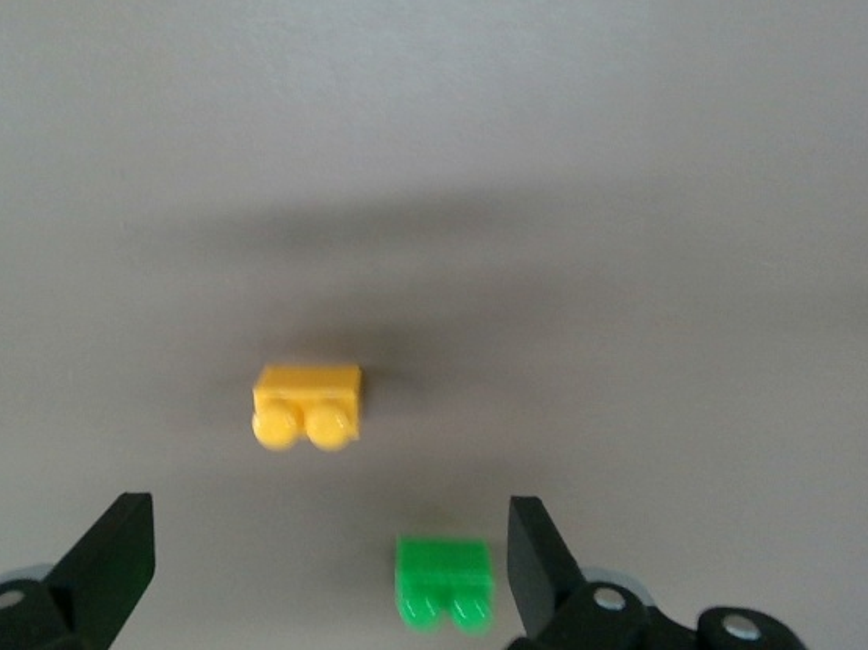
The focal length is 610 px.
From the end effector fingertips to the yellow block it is 202mm.
